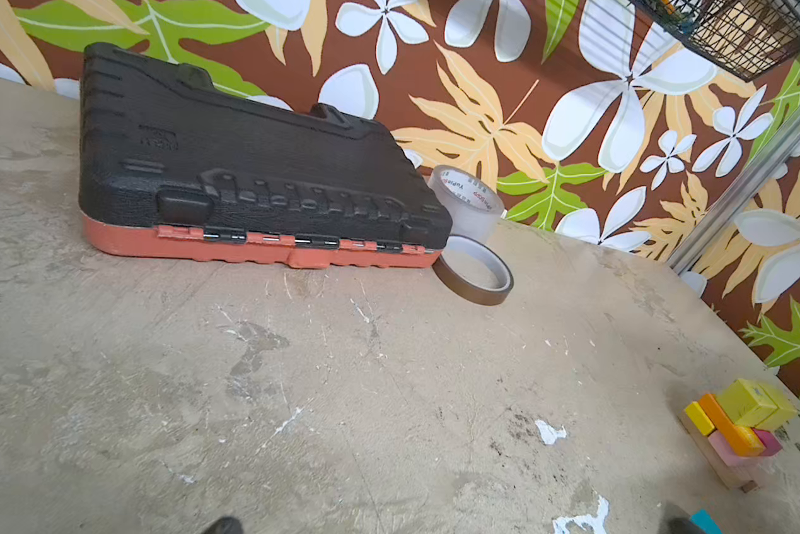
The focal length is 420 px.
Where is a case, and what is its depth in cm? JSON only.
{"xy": [213, 175], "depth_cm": 27.3}
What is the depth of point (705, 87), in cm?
63.2
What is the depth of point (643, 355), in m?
0.510
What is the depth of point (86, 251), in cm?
26.0
